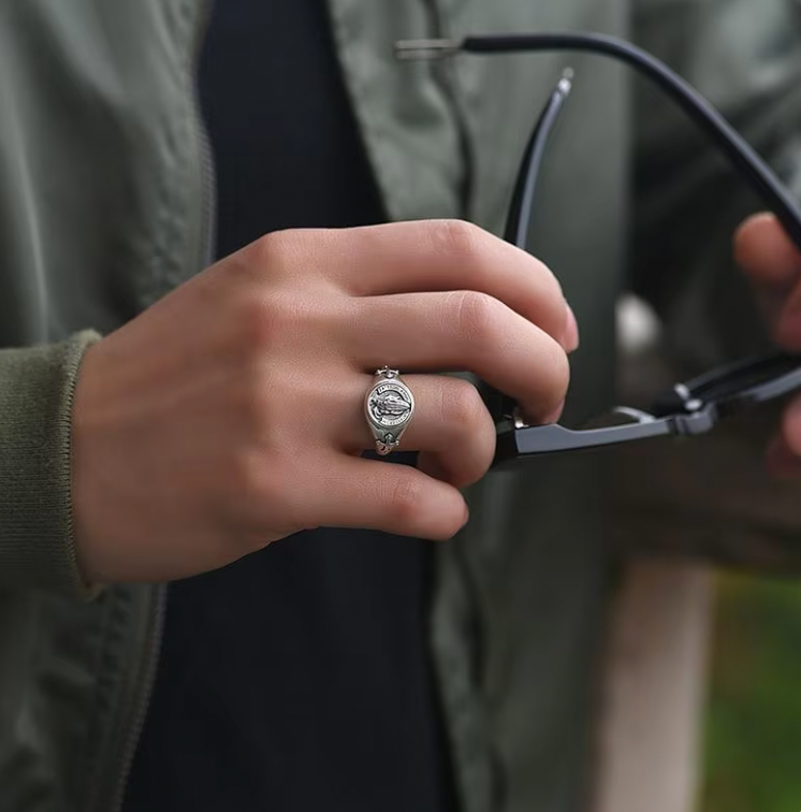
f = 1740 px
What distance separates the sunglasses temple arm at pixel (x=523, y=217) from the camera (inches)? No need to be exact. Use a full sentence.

The sunglasses temple arm at pixel (x=523, y=217) appears at a camera distance of 16 inches.

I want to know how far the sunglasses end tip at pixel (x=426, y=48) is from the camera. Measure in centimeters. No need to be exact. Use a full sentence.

The sunglasses end tip at pixel (x=426, y=48) lies at roughly 46 centimeters from the camera.

